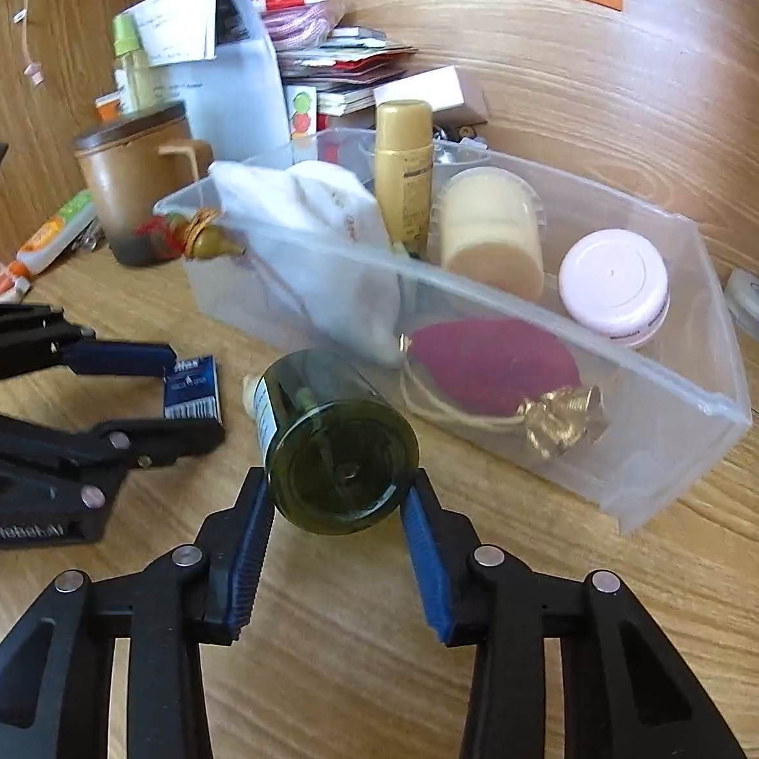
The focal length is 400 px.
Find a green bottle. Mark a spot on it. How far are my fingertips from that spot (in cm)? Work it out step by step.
Where the fingertips would meet: pixel (336, 491), depth ≈ 12.9 cm
Green bottle: pixel (341, 455), depth ≈ 10.3 cm
Ahead = object depth − fingertip depth = 10.3 − 12.9 = -2.6 cm
Right of the fingertips ≈ 0.1 cm
Down from the fingertips ≈ -1.7 cm
Straight-line distance = √(ahead² + right² + down²) = √((-2.6)² + 0.1² + (-1.7)²) = 3.1 cm
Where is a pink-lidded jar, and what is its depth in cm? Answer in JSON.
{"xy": [612, 274], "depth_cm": 15.6}
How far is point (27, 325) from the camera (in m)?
0.151
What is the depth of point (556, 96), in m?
0.229
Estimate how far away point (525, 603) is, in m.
0.061
